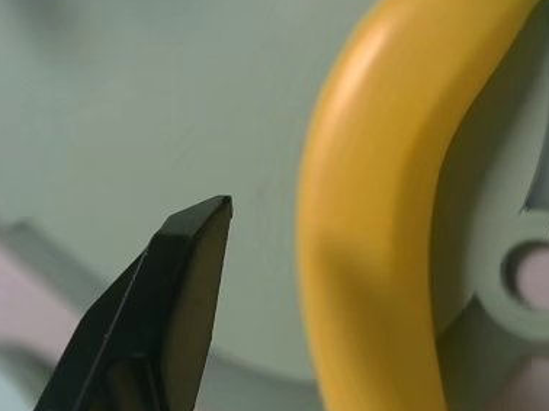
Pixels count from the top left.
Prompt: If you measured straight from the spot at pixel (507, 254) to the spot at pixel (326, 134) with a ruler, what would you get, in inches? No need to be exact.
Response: Roughly 2 inches.

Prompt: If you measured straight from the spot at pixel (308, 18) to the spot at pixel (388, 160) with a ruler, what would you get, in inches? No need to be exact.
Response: Roughly 3 inches.

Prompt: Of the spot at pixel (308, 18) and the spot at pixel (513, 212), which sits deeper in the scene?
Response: The spot at pixel (308, 18).

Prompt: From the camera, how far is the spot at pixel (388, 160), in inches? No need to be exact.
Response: Roughly 6 inches.

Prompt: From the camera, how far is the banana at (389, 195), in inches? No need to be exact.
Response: Roughly 6 inches.

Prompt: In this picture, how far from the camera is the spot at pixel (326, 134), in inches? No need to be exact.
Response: Roughly 6 inches.

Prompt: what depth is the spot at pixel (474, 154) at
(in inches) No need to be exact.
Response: Roughly 6 inches.

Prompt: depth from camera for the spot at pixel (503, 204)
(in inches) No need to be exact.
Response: Roughly 6 inches.

